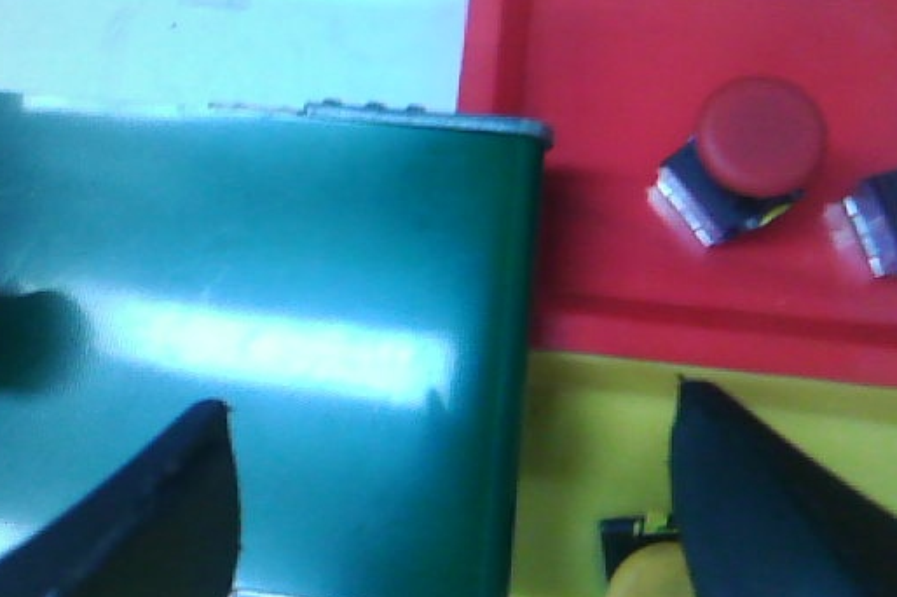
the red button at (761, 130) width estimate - 37 mm
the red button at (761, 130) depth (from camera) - 259 mm
